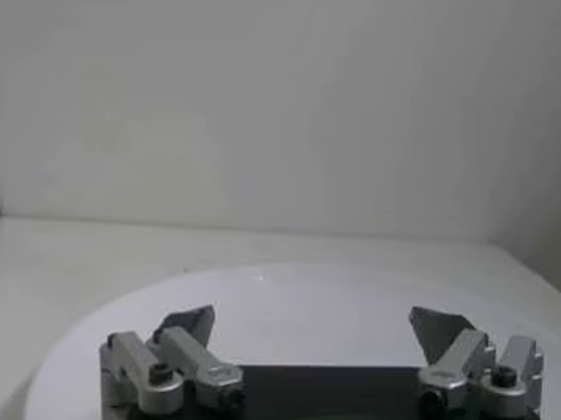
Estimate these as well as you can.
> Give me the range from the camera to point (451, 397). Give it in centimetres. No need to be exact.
14 centimetres
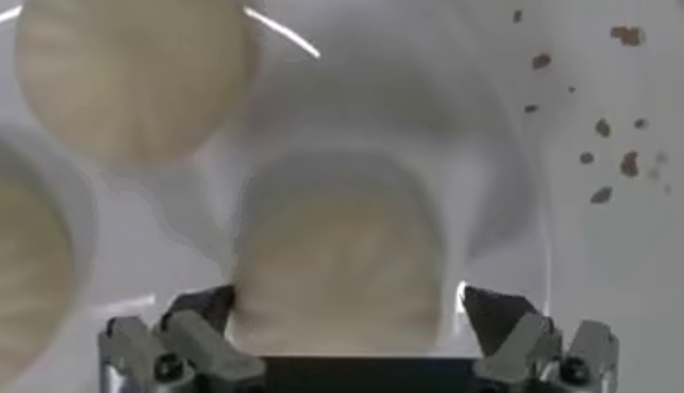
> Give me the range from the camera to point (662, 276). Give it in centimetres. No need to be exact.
28 centimetres
